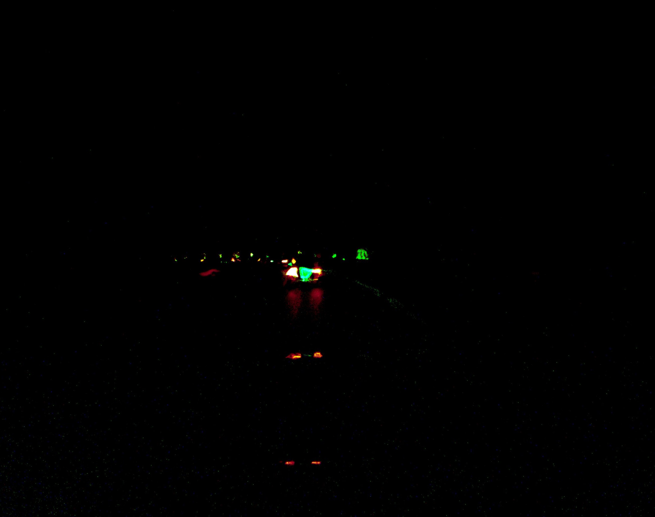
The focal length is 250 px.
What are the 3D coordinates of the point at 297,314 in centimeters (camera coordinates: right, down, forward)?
(-97, 161, 688)

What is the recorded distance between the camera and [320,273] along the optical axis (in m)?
12.4

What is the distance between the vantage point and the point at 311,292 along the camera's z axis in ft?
36.7

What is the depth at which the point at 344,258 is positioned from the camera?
31.1 meters

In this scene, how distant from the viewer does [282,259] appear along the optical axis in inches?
2202

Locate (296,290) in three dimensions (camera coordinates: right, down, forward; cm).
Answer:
(-169, 160, 1170)

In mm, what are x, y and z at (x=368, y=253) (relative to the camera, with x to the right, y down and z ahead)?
(4203, -358, 28238)

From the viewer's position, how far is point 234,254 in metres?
72.5

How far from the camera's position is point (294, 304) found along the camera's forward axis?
8.03 metres

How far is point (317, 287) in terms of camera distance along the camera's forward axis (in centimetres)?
1224

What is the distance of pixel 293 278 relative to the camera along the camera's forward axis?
12.2 meters

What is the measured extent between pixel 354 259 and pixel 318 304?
20.2 m

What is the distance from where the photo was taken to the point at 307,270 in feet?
40.7

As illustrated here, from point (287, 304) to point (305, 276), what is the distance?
418 cm
